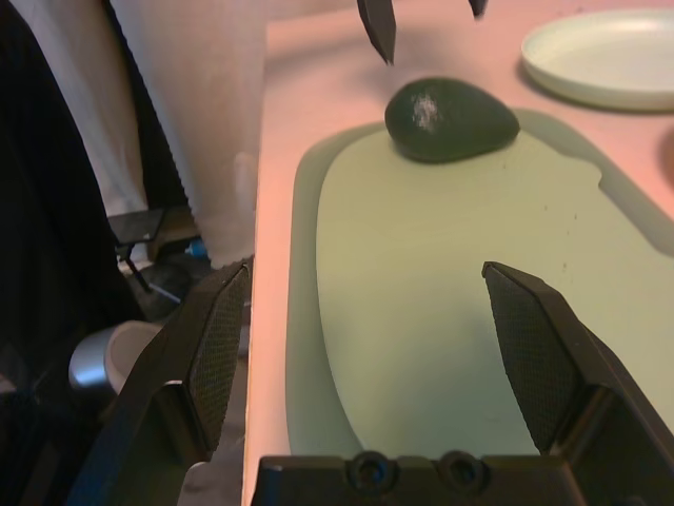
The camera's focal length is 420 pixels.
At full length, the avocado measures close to 9.5 cm.
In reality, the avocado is 5.5 cm wide.
